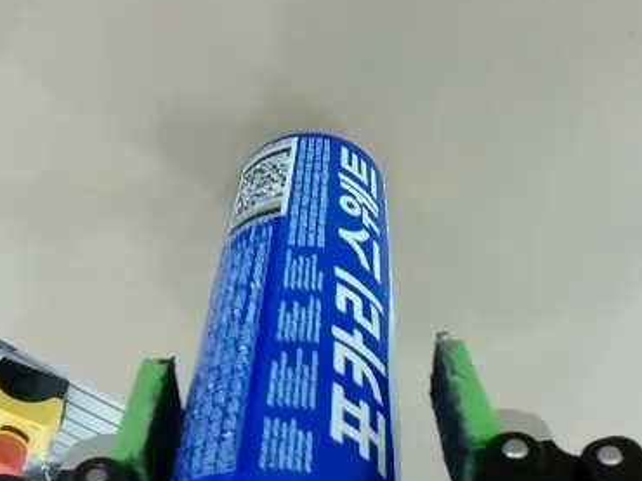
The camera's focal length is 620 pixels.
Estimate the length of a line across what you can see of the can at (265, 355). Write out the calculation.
Actual span ≈ 4.1 cm
Edges: (198, 355), (391, 355)
Span in pixels = 391 - 198 = 193 px
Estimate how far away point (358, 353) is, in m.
0.124
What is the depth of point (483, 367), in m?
0.279
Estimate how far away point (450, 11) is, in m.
0.177
